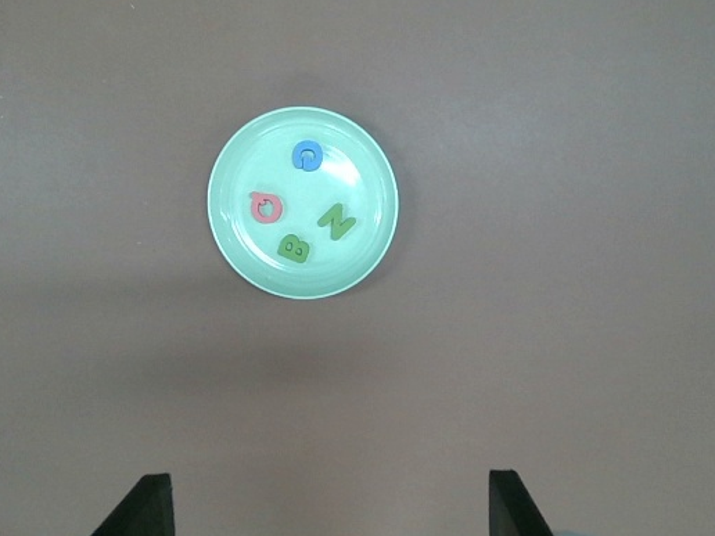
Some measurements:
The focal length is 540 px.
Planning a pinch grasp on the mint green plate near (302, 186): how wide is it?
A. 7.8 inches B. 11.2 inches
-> A
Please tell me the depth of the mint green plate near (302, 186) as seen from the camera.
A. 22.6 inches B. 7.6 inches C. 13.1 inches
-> A
